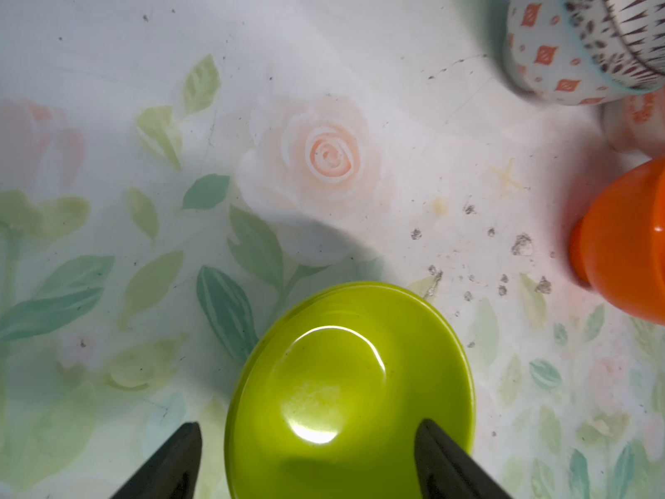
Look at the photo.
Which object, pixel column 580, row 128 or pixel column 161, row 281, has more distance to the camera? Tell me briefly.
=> Looks like pixel column 580, row 128.
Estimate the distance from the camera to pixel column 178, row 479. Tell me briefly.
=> 6.9cm.
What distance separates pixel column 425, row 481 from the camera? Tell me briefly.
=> Depth: 8.3cm.
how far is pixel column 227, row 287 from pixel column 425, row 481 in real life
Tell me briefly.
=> Just about 11.4cm.
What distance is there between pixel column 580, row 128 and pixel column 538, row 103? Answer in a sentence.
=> It comes to 4.6cm.
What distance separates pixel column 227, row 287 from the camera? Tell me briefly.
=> About 14.4cm from the camera.
